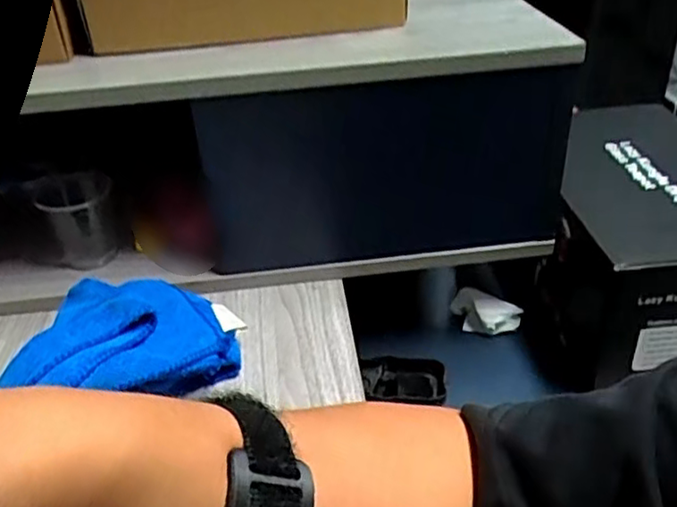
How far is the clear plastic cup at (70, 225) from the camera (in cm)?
61.1
